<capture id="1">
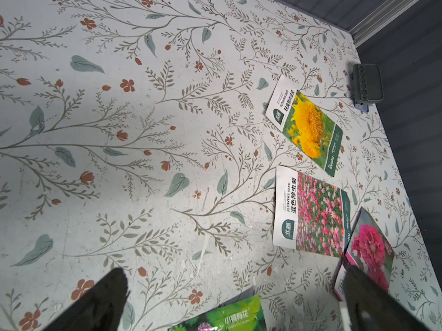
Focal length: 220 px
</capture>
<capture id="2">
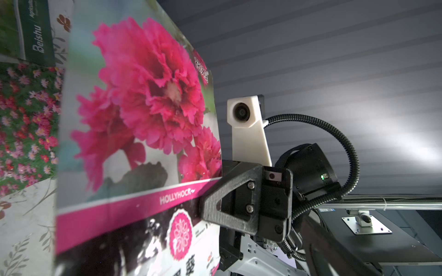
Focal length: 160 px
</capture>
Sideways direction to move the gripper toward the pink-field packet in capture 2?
Left
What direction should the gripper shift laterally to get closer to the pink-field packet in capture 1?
Right
